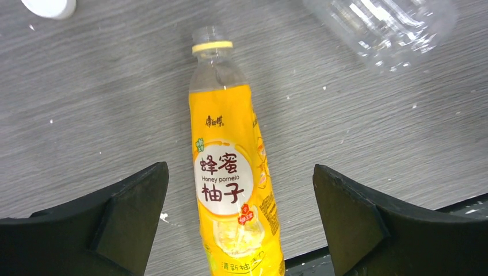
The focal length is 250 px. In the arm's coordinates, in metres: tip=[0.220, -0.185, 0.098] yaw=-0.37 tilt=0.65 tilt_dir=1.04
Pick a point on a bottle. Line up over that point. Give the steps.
Bottle: pixel (237, 210)
Where the gripper would land: (234, 155)
Gap right in the image ≈ 0.002 m
Gap up in the image ≈ -0.041 m
Image right, in the arm's axes = (cos(yaw), sin(yaw)) = (cos(-0.37), sin(-0.37)) = (0.932, -0.362)
Image up, in the arm's axes = (-sin(yaw), cos(yaw)) = (0.362, 0.932)
Move = gap right · image right + gap up · image up = 0.002 · (0.932, -0.362) + (-0.041) · (0.362, 0.932) = (-0.013, -0.039) m
Target = tip + move = (0.220, -0.185) + (-0.013, -0.039) = (0.207, -0.224) m
Length of the move = √((-0.013)² + (-0.039)²) = 0.041 m
Lined up already (within 0.02 m)? 0.041 ≥ 0.02, so no
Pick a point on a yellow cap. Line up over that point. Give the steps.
Yellow cap: pixel (216, 44)
Where the gripper would land: (234, 155)
Gap right in the image ≈ -0.010 m
Gap up in the image ≈ 0.076 m
Image right, in the arm's axes = (cos(yaw), sin(yaw)) = (cos(-0.37), sin(-0.37)) = (0.932, -0.362)
Image up, in the arm's axes = (-sin(yaw), cos(yaw)) = (0.362, 0.932)
Move = gap right · image right + gap up · image up = -0.010 · (0.932, -0.362) + 0.076 · (0.362, 0.932) = (0.018, 0.074) m
Target = tip + move = (0.220, -0.185) + (0.018, 0.074) = (0.238, -0.111) m
Length of the move = √(0.018² + 0.074²) = 0.076 m
Lined up already (within 0.02 m)? 0.076 ≥ 0.02, so no
